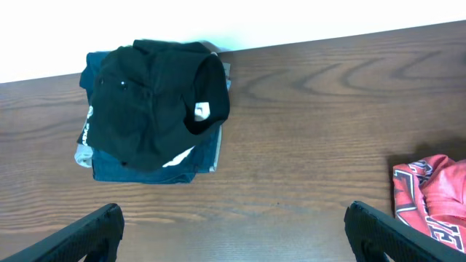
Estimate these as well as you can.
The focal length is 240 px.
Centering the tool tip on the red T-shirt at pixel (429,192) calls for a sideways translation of 12.4 inches right.
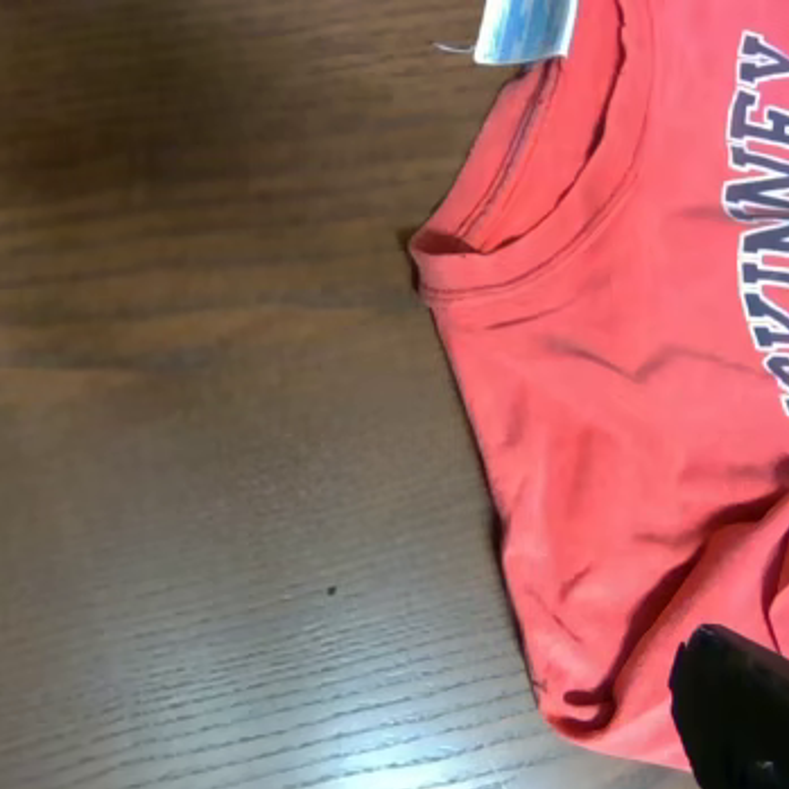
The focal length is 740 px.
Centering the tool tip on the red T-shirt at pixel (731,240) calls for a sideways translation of 6.3 inches right.
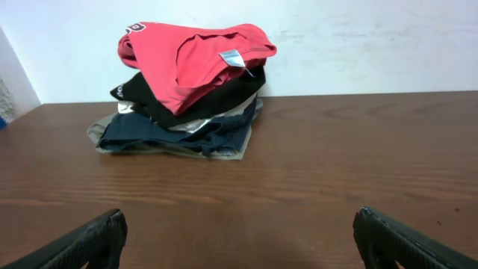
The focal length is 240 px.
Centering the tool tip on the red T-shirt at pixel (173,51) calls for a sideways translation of 3.9 inches left.
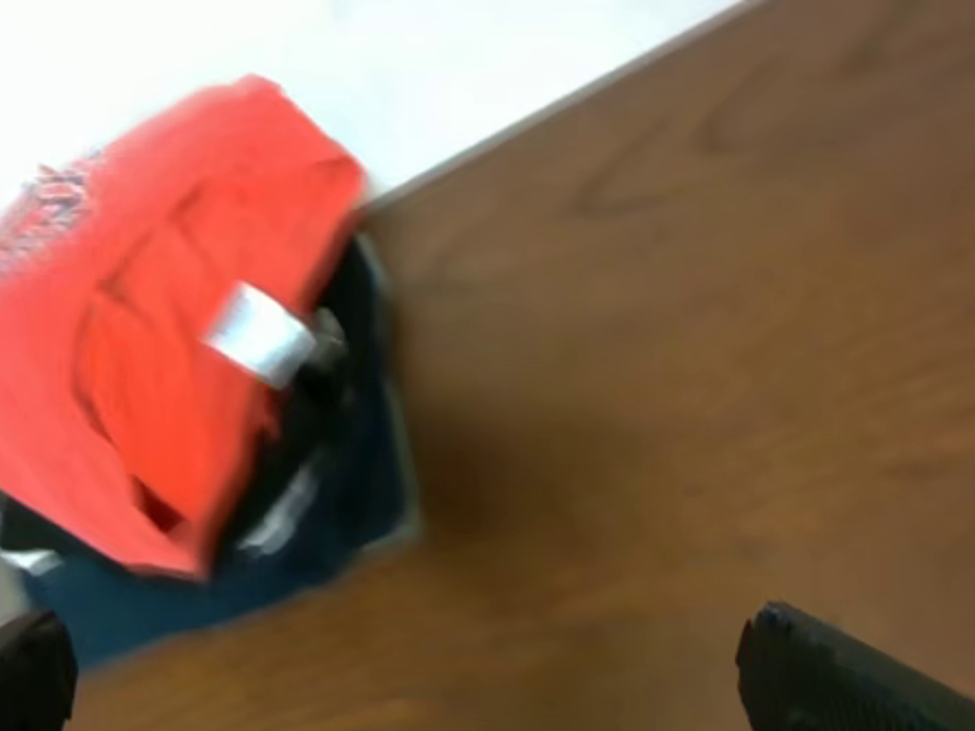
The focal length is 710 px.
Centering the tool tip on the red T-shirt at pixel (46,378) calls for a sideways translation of 6.2 inches left.
